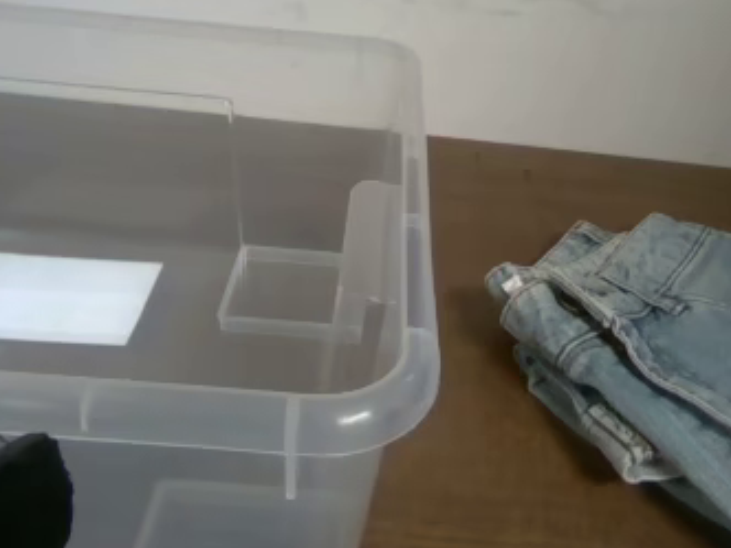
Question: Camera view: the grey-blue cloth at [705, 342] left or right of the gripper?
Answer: Right

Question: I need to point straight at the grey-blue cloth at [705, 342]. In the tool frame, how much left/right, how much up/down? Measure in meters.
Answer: Right: 0.146 meters / down: 0.135 meters

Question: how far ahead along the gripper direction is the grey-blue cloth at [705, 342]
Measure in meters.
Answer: 0.224 meters

